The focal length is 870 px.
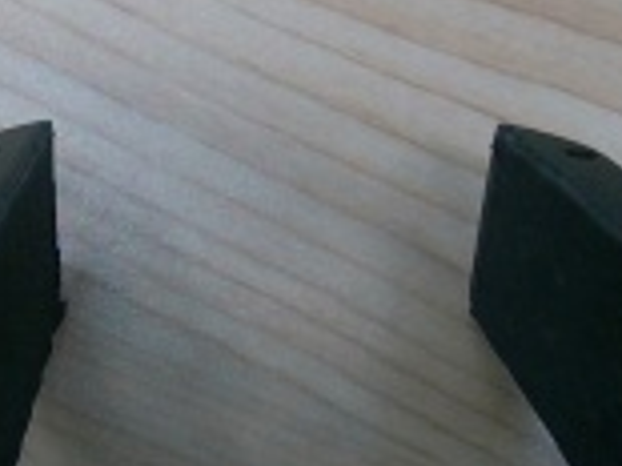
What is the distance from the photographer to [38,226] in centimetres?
8.3

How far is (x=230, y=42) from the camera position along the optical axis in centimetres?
12.6

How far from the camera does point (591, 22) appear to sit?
5.31 inches

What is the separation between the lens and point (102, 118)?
0.118m

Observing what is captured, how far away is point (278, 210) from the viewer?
115 millimetres

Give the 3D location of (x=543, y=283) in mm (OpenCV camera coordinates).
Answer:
(21, 4, 86)

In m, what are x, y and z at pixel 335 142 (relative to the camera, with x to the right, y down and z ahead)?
(0.003, -0.013, 0.120)

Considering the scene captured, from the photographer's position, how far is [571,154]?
0.090 meters

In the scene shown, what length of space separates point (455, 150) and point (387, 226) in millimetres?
16

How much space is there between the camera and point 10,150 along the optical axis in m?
0.083

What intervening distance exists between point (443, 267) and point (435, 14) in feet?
0.135

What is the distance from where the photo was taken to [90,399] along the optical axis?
3.99 inches

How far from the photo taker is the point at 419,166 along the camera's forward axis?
12.0cm

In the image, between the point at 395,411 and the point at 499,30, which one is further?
the point at 499,30

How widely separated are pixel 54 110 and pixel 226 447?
51 mm

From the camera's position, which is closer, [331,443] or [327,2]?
[331,443]

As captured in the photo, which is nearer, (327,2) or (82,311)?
(82,311)

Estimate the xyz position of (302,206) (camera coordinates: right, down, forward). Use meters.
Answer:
(-0.001, -0.004, 0.116)

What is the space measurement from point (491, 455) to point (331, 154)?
0.139 ft

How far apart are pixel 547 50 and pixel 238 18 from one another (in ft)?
0.149

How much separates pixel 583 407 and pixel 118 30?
8.1 centimetres
